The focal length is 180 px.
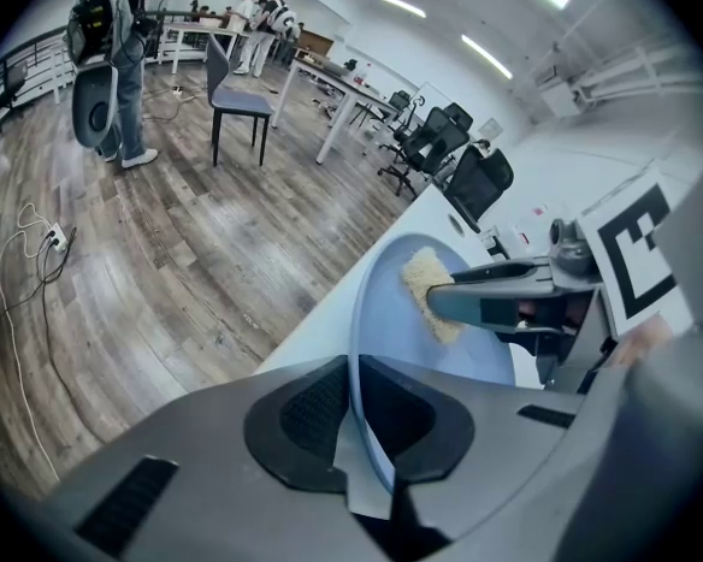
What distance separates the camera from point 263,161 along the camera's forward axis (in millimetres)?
1131

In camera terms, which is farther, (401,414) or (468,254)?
(468,254)

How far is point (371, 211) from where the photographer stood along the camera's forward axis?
1.62 m

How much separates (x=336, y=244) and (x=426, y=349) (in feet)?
3.66

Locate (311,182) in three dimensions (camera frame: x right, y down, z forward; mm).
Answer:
(-334, -815, 1360)

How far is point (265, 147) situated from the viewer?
1262 mm

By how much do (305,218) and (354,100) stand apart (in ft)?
3.42

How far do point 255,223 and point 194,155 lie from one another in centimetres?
76.9

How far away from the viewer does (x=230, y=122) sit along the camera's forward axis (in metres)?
1.16

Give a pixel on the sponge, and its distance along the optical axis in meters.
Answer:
(424,290), 0.163 meters

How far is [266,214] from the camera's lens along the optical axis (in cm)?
101.7

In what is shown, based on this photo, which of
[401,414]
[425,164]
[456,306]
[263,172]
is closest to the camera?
[401,414]

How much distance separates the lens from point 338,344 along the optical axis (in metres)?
0.13

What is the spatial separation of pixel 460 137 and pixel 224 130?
226.5 centimetres

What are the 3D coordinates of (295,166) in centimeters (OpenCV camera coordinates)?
(-48.0, -97.6, 134.9)

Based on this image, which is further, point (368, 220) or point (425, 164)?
point (425, 164)

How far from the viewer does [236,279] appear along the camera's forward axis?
78.7cm

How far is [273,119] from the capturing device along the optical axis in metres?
1.39
